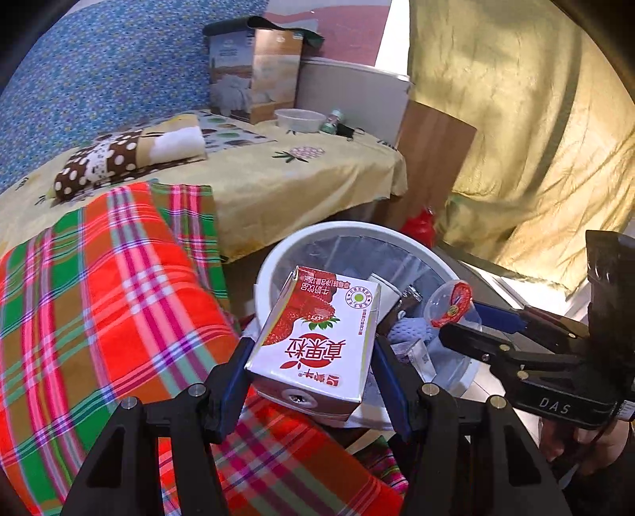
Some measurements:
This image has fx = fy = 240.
- the white trash bin near (278,258) camera distance: 239 mm
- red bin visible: no
- yellow sheet position in the image: (298,179)
- bowl (x, y): (300,119)
